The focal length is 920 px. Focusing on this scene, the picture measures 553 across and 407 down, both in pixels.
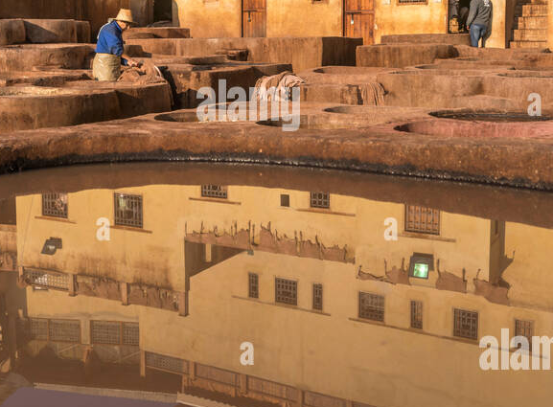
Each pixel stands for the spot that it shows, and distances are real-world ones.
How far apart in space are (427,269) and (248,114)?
5.18 metres

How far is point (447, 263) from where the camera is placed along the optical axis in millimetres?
5015

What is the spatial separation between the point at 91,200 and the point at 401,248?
8.11 ft

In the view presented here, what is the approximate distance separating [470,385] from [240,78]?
9.54 m

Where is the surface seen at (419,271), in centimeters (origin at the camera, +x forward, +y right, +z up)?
(487, 75, -35)

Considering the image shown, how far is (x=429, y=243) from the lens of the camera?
5.44 m

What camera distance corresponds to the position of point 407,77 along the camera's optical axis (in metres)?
12.3

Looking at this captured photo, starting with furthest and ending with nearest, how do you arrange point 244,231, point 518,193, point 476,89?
point 476,89 > point 518,193 > point 244,231

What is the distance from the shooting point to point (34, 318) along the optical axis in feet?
13.7

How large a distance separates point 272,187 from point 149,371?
12.0 feet

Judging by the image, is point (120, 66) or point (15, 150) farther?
point (120, 66)

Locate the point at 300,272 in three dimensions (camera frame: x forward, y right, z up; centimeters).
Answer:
(488, 12, -36)

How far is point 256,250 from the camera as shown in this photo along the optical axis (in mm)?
5324

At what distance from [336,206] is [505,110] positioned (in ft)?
15.1

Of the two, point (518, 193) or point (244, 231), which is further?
point (518, 193)

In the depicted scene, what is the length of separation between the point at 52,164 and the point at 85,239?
8.65 ft

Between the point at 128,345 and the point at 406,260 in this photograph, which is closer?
the point at 128,345

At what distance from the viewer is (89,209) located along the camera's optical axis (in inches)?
252

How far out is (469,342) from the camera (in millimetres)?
3837

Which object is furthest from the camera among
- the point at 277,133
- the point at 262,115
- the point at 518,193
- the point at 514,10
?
the point at 514,10

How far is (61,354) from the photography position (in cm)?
377

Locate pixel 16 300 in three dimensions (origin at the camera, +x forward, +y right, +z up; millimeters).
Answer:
(4443, -1263, -469)

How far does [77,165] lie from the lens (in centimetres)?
809
